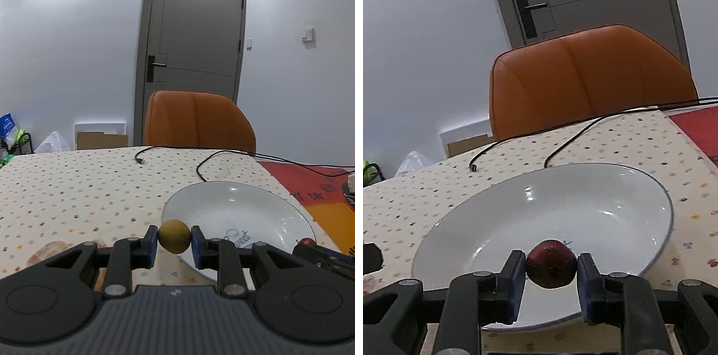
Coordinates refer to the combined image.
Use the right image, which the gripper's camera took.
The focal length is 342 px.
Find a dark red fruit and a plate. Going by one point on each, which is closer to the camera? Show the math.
Dark red fruit: pixel (550, 263), depth ≈ 12.6 cm
Plate: pixel (589, 196), depth ≈ 31.1 cm
Comparison: 12.6 < 31.1
Answer: dark red fruit
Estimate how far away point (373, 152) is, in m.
1.837
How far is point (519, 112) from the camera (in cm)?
65.2
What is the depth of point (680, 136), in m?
0.416
